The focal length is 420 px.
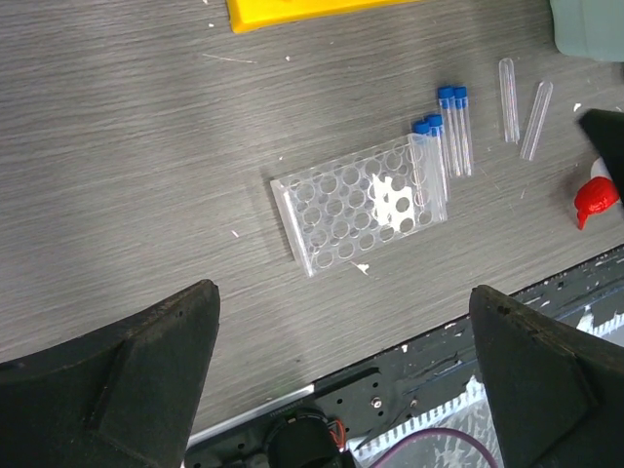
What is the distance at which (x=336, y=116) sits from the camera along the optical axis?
1.103ft

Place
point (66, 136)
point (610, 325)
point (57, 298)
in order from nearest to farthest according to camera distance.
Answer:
point (66, 136) < point (57, 298) < point (610, 325)

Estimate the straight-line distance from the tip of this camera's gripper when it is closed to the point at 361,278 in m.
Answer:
0.245

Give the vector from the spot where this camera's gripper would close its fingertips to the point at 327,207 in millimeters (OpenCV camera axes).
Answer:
(2, -41, 200)

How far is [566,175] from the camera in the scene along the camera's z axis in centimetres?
43.6

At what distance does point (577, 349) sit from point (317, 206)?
274 mm

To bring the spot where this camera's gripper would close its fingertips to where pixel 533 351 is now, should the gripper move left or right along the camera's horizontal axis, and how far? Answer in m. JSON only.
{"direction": "right", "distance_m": 0.040}

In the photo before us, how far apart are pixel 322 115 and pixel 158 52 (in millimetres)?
121

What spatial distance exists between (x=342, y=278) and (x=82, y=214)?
0.688ft

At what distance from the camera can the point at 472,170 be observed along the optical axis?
390 mm

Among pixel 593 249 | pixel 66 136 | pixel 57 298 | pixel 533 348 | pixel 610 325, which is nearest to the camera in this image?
pixel 533 348

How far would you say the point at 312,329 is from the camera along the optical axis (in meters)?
0.391

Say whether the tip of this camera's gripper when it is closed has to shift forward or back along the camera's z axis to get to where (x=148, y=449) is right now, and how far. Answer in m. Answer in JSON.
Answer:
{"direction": "back", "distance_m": 0.049}

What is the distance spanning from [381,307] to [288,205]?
0.161 m

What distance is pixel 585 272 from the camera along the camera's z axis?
495 mm

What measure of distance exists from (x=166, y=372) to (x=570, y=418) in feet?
0.302

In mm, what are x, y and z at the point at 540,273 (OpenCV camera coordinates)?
(267, 46, 469)

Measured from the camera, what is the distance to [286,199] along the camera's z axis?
308 millimetres

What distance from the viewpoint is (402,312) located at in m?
0.420

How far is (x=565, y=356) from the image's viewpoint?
7.8 centimetres

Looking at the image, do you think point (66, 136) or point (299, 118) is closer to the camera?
point (66, 136)

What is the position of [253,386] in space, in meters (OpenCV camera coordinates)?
(-0.053, 0.140, 0.390)

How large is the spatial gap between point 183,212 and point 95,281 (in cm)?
8.0

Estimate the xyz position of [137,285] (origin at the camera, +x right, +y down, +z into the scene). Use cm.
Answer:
(-13.0, 3.9, 32.8)

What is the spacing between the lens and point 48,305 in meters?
0.313

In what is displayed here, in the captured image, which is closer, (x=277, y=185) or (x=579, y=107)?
(x=277, y=185)
